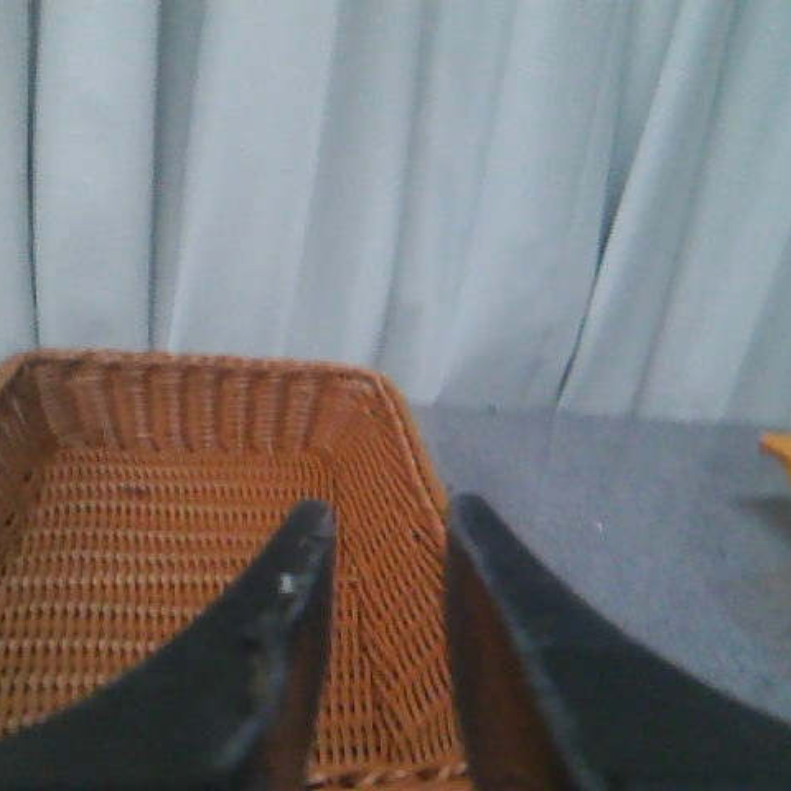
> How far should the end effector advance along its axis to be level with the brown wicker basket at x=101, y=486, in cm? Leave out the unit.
31.8
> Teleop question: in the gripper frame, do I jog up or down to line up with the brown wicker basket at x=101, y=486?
down
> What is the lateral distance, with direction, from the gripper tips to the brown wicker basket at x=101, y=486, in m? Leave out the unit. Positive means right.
-0.159
